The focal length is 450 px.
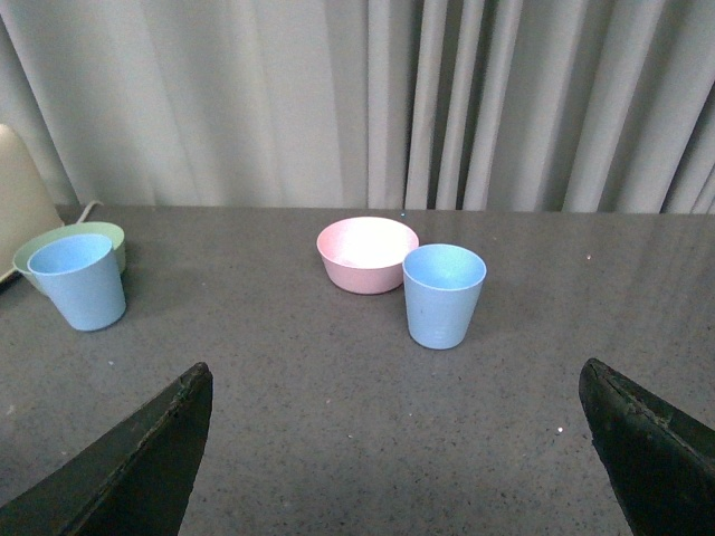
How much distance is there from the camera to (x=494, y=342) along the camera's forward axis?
440 millimetres

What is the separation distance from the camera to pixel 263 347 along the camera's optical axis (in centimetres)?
43.8

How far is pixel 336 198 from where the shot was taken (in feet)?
2.285

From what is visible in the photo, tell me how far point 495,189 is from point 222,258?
0.414m

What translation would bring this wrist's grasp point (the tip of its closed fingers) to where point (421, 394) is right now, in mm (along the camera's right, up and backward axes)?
(47, -83, -285)

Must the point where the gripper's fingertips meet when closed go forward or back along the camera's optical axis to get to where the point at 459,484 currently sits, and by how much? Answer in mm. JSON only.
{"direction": "forward", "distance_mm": 218}

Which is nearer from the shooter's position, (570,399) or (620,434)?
(620,434)

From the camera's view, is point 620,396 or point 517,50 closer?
point 620,396

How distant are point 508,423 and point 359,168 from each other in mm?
429

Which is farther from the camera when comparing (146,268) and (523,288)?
(146,268)

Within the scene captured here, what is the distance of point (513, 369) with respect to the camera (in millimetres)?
409

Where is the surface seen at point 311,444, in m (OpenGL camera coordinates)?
(-0.036, -0.134, -0.347)

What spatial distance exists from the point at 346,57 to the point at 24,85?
0.477 meters

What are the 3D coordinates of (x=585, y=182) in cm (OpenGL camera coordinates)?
(33.9, 13.5, -65.7)

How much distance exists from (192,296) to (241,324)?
8.4 cm

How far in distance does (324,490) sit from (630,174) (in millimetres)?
623

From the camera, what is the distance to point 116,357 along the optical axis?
42.9 centimetres

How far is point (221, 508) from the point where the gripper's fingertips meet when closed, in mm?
269

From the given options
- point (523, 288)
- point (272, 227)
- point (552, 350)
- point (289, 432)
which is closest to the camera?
point (289, 432)

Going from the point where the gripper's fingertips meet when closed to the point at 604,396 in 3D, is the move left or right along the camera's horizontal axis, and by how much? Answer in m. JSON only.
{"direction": "right", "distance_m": 0.042}

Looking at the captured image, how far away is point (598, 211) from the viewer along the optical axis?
689 mm

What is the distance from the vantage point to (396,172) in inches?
25.95

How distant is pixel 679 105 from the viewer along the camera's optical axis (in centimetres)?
57.0

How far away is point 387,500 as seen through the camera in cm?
30.9

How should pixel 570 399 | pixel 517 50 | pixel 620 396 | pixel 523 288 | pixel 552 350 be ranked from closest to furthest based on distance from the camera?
pixel 620 396 < pixel 570 399 < pixel 552 350 < pixel 523 288 < pixel 517 50

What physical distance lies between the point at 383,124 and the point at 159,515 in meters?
0.585

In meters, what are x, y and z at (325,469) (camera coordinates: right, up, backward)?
(-0.024, -0.146, -0.330)
